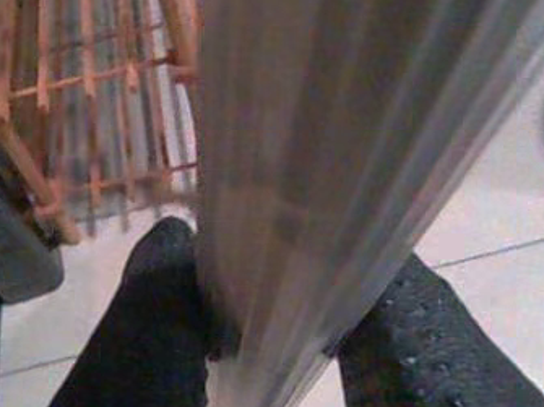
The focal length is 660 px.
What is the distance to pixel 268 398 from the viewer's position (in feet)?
0.29

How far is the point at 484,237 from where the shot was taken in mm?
825

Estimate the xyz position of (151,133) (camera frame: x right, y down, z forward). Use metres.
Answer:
(-0.174, -0.099, 0.924)

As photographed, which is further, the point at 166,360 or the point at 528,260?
the point at 528,260

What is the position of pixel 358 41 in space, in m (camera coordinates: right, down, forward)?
(0.007, -0.014, 0.059)

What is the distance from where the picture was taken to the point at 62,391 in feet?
0.21

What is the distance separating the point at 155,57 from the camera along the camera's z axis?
2.183ft

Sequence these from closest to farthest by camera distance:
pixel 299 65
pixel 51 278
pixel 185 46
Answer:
1. pixel 299 65
2. pixel 185 46
3. pixel 51 278

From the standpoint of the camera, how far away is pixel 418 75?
60 millimetres

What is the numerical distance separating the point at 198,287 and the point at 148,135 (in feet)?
2.85

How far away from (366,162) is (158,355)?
0.094 feet

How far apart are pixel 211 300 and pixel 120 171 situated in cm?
84.3

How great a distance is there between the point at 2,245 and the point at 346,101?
2.484 ft

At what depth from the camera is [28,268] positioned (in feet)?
2.53

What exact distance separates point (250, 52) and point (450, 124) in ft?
0.07

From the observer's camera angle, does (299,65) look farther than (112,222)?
No

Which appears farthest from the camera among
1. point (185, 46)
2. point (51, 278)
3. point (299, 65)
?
point (51, 278)

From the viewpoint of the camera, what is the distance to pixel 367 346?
0.07 meters

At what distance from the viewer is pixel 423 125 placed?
6.3 centimetres

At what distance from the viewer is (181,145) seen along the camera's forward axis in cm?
89.9

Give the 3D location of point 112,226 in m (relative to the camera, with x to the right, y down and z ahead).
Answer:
(-0.213, 0.031, 0.851)

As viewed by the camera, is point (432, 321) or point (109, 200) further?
point (109, 200)
